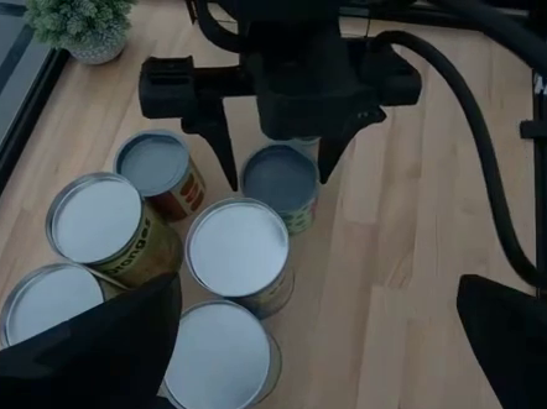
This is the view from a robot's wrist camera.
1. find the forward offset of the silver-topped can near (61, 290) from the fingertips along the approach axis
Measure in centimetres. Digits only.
13.2
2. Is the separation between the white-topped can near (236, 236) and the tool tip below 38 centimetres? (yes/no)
Yes.
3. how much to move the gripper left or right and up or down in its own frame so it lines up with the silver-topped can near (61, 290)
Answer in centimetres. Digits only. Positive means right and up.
[-16.0, -7.3]
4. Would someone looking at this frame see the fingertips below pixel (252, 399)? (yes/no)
No.
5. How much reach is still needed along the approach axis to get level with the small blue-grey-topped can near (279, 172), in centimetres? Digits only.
23.3
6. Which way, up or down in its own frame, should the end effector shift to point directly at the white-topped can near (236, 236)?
down
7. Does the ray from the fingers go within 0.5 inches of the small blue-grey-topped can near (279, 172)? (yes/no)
No.
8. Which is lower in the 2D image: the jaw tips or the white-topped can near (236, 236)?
The jaw tips.
